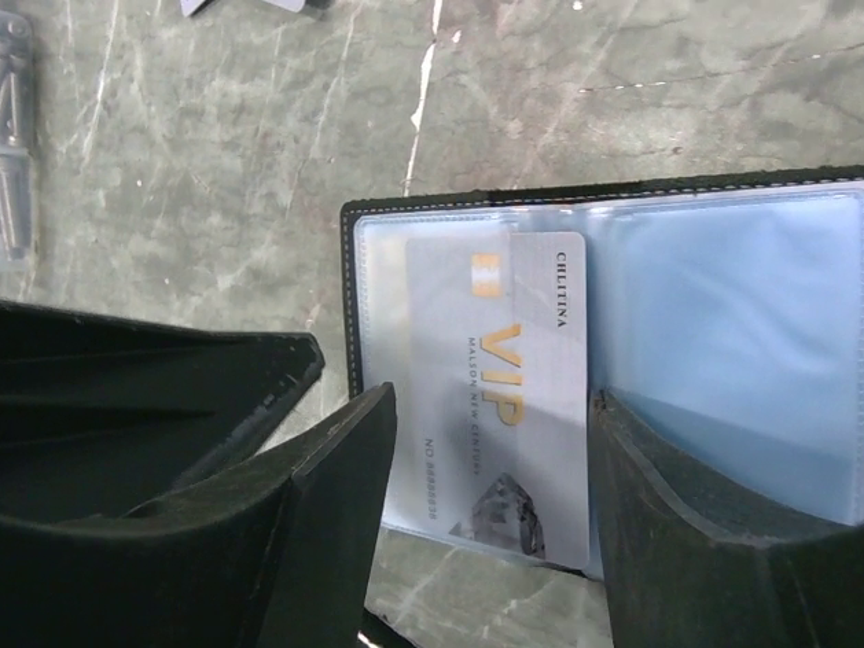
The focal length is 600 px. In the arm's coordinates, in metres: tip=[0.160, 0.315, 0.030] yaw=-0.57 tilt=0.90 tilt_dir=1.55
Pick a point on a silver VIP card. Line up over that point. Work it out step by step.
Silver VIP card: at (493, 419)
Going straight down, the gripper lands at: (512, 392)
Offset right in the image ≈ -0.005 m
Offset up in the image ≈ -0.008 m
Image right, in the arm's axes = (cos(yaw), sin(yaw)) = (cos(-0.57), sin(-0.57)) = (0.842, -0.540)
Image up, in the arm's axes = (-sin(yaw), cos(yaw)) = (0.540, 0.842)
Move = offset right * image right + offset up * image up = -0.005 * (0.842, -0.540) + (-0.008) * (0.540, 0.842) = (-0.009, -0.004) m
New position = tip + move = (0.160, 0.315) + (-0.009, -0.004) = (0.151, 0.311) m
Distance to move = sqrt((-0.009)^2 + (-0.004)^2) = 0.010 m
Lined up already (within 0.02 m)? 0.010 < 0.02, so yes
